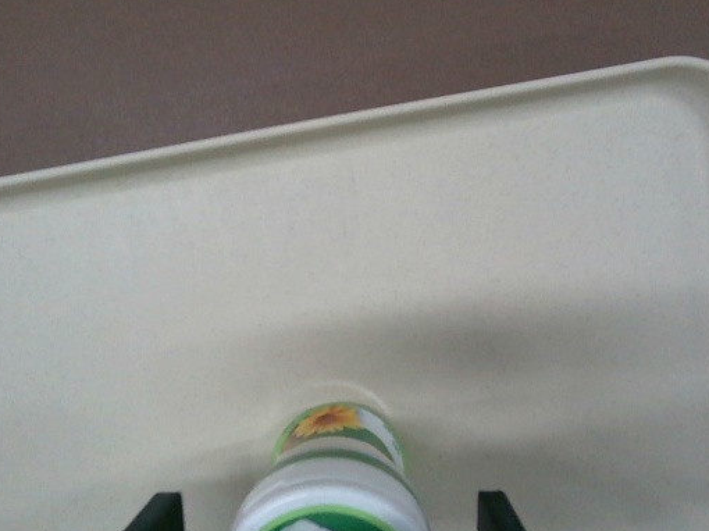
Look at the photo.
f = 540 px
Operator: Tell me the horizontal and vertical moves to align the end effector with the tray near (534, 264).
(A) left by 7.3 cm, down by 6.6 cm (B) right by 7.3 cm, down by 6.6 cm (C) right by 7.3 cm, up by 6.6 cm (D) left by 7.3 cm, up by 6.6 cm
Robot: C
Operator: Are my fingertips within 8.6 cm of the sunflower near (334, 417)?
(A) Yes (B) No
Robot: A
